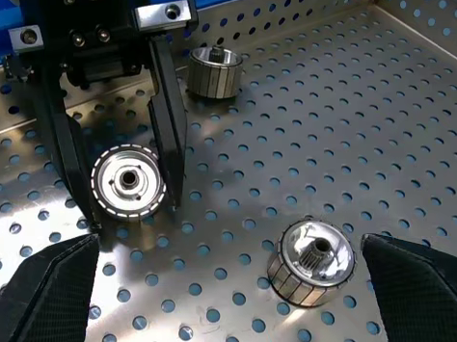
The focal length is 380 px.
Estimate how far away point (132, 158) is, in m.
0.181
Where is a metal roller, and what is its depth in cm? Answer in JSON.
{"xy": [215, 67], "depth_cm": 23.1}
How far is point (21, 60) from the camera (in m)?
0.157
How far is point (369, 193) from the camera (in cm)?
22.3
